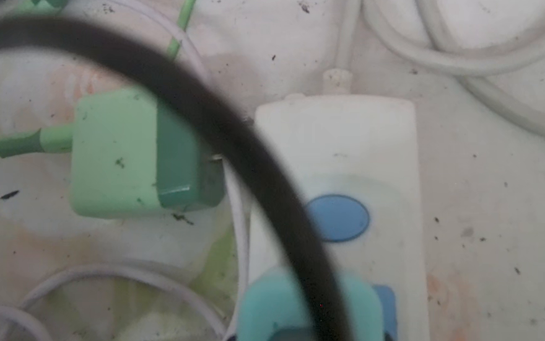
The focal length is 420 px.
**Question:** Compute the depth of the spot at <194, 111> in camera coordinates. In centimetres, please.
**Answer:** Around 6.7 cm.

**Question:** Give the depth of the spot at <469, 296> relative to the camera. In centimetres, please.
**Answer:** Around 13.6 cm.

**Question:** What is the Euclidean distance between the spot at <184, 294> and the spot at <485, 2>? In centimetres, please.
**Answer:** Around 15.2 cm.

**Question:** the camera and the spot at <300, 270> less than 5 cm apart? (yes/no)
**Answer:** No.

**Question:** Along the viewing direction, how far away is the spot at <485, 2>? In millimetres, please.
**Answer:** Around 150 mm.

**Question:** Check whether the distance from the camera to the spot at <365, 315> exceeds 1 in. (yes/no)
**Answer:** Yes.

